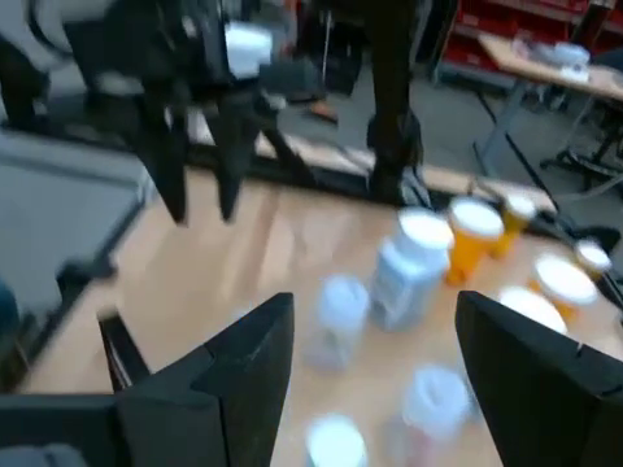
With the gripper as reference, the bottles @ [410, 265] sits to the right.
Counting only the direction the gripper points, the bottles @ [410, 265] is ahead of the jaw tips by 16.8 cm.
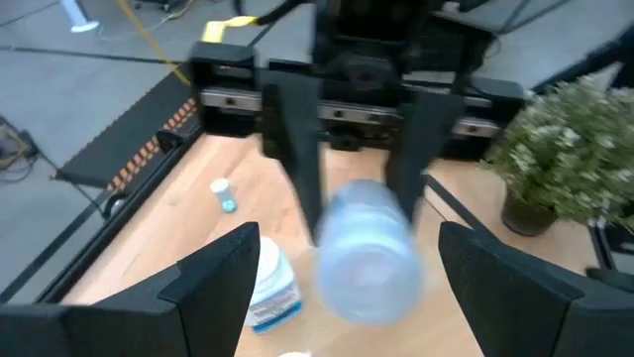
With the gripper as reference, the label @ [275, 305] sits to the left.
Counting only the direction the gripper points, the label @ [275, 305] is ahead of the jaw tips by 9.9 cm.
